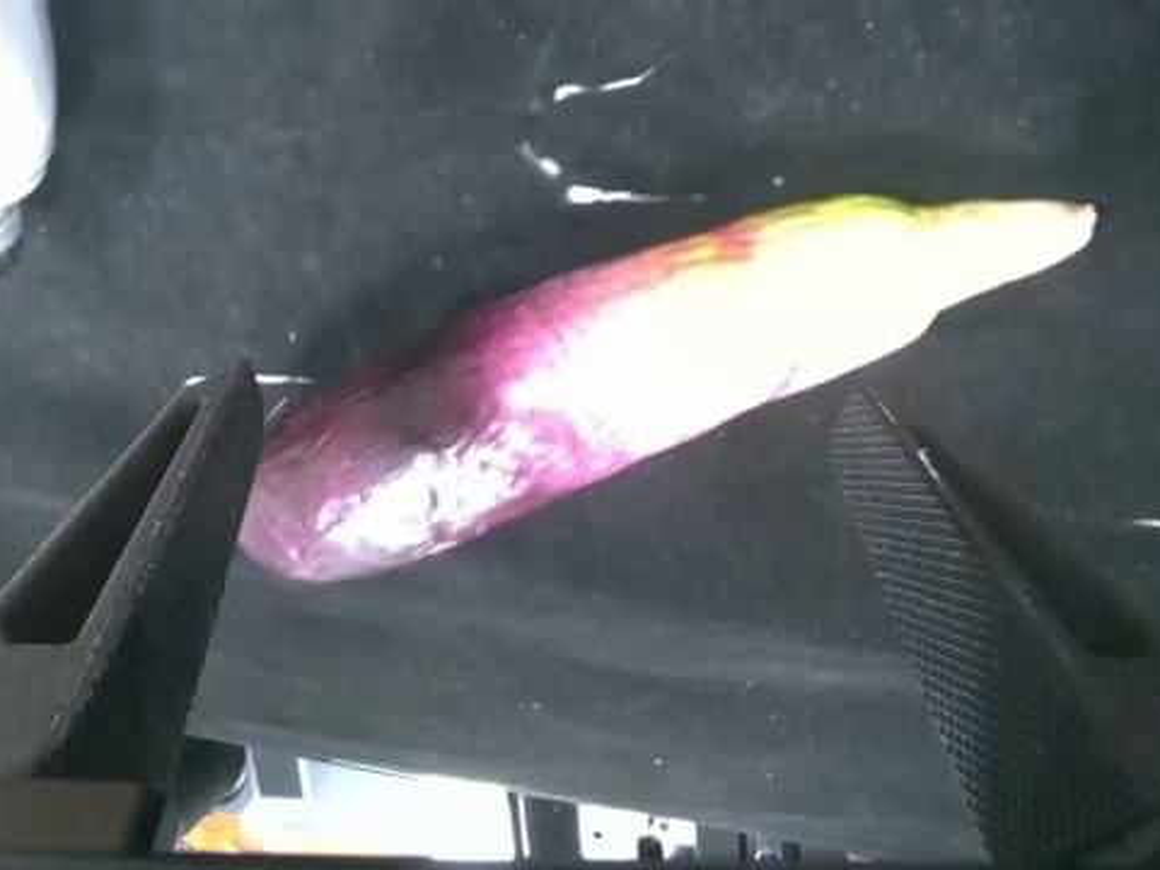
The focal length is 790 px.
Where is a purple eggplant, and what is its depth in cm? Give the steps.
Pixel: (617, 375)
Opposite edges: (616, 260), (693, 435)
Size in the image = √((693 − 616)² + (435 − 260)²) = 191 px
True size ≈ 3.1 cm
Depth = focal length × true size / size in the image = 790 × 3.1 / 191 = 12.8 cm
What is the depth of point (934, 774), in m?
0.233
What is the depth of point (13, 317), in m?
0.205
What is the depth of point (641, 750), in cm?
27.3
